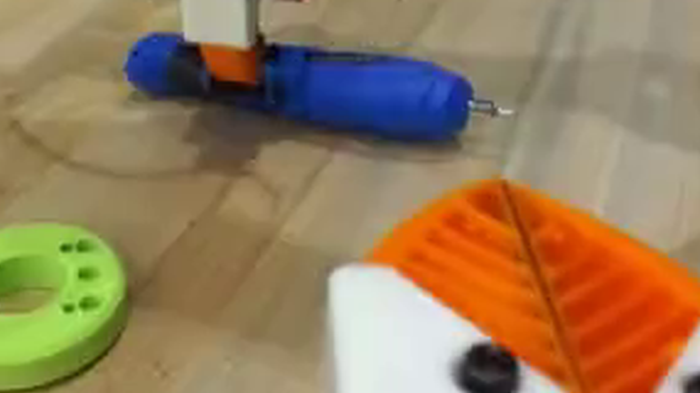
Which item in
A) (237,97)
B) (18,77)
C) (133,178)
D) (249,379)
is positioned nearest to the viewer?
(249,379)

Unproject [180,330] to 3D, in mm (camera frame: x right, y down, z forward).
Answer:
(-74, 58, 392)

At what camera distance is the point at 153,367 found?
0.374m

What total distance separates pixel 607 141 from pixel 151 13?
13.07 inches

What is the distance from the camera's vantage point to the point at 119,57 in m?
0.585

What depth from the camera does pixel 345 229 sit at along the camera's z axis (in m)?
0.454

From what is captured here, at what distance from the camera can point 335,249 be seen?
1.447ft

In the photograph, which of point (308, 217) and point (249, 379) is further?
point (308, 217)

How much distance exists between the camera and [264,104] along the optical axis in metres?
0.516

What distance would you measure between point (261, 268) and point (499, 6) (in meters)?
0.342

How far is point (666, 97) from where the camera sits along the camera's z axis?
0.575m

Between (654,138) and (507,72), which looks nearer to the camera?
(654,138)

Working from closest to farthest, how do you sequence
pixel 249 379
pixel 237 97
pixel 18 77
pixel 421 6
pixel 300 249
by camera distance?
1. pixel 249 379
2. pixel 300 249
3. pixel 237 97
4. pixel 18 77
5. pixel 421 6

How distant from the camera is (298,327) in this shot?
397mm

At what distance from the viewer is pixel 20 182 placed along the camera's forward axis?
18.52 inches

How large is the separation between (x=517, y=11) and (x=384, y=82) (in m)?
0.217

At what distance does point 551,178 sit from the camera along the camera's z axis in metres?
0.498

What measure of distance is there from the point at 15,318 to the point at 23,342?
1.4cm

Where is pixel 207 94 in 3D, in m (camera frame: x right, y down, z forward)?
(-0.086, -0.061, 0.528)

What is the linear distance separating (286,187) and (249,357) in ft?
0.395

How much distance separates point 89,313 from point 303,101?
188 millimetres

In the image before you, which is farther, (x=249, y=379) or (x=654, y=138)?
(x=654, y=138)

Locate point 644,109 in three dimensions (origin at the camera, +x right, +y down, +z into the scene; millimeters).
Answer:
(180, -54, 560)
